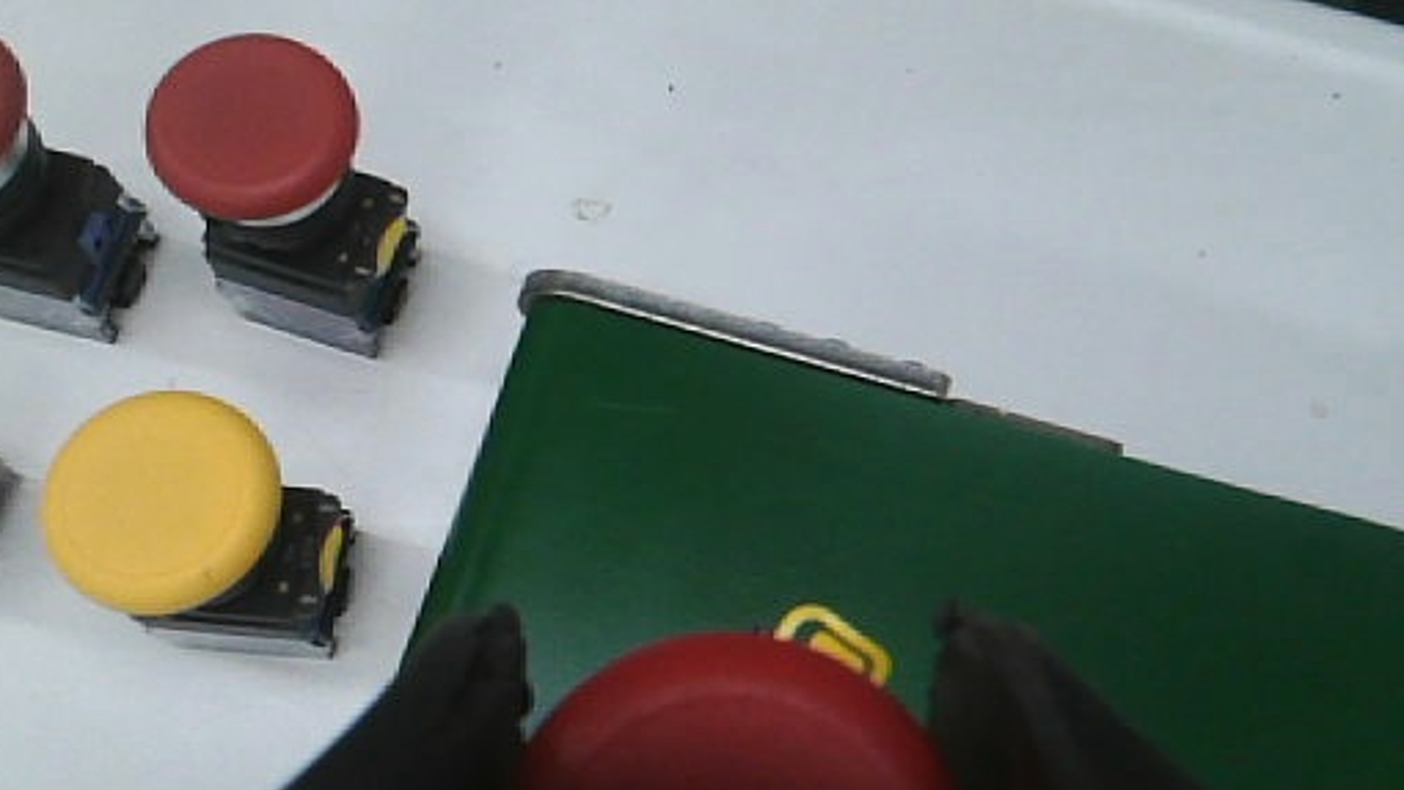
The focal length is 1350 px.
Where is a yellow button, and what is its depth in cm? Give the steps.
Pixel: (163, 491)
Edges: (84, 424), (240, 580)
Size in pixels = sqrt((240 - 84)**2 + (580 - 424)**2) = 221 px
Physical size ~ 3.7 cm
Distance from the camera = focal length * physical size / size in pixels = 1350 * 3.7 / 221 = 22.6 cm
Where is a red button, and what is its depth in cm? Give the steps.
Pixel: (254, 119)
Edges: (147, 126), (359, 126)
Size in pixels = 359 - 147 = 212 px
Physical size ~ 3.7 cm
Distance from the camera = focal length * physical size / size in pixels = 1350 * 3.7 / 212 = 23.6 cm
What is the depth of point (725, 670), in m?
0.107
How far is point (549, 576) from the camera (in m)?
0.229
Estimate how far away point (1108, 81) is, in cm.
35.2
